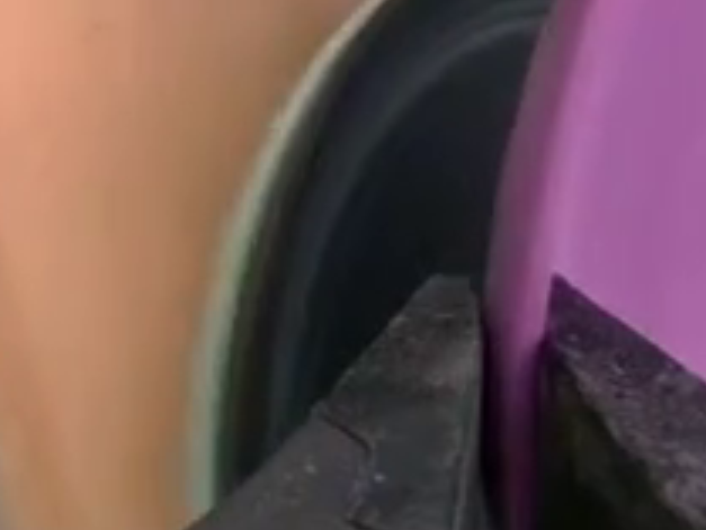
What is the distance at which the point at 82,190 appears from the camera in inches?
6.82

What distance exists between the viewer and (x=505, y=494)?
9.5 cm

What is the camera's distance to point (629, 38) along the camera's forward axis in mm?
110

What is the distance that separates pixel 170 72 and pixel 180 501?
0.070m

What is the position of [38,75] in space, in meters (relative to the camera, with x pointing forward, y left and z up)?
(0.170, 0.049, 0.030)

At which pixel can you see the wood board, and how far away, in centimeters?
(59, 42), 17.1 centimeters

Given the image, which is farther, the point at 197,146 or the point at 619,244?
the point at 197,146

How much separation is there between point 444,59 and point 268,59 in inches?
1.36

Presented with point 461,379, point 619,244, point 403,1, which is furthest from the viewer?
point 403,1

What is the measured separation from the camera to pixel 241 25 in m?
0.190

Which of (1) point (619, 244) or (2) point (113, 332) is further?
(2) point (113, 332)

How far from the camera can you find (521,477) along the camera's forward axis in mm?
94

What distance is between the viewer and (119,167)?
0.581ft

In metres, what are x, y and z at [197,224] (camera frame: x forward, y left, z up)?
(0.185, 0.026, 0.007)

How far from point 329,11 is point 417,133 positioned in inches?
1.60

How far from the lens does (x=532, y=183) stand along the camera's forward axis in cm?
9.4

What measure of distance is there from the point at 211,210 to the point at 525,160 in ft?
0.325

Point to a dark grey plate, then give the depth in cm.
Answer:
(363, 197), 16.7 cm

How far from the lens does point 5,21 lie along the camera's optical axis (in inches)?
6.56
